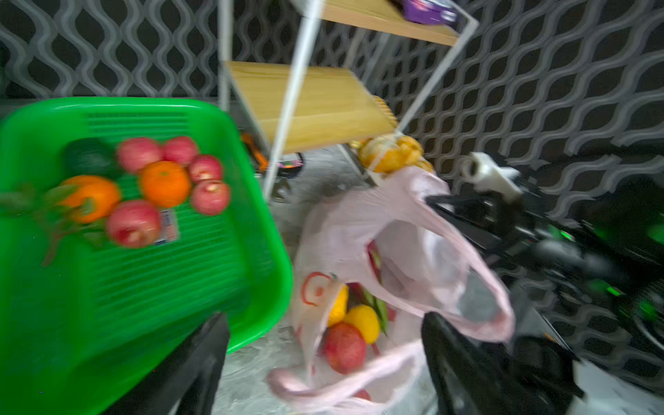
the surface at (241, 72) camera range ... 15 inches.
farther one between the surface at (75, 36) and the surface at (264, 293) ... The surface at (75, 36).
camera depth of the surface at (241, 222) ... 15 inches.
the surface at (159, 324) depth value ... 12 inches.
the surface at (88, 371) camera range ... 10 inches.
